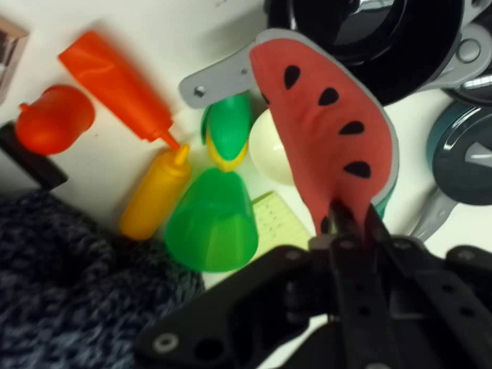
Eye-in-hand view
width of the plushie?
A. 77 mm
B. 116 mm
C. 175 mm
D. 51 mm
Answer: D
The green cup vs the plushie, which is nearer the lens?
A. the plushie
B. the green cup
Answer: A
